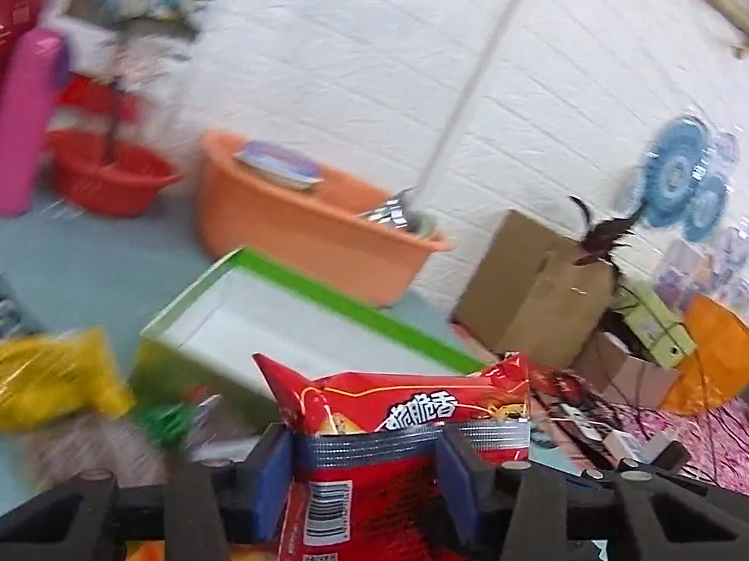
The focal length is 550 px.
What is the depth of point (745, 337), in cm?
118.0
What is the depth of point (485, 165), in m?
0.942
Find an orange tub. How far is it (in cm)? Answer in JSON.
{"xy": [316, 234], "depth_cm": 59.0}
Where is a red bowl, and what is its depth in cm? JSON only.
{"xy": [124, 187], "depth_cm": 55.9}
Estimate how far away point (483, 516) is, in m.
0.097
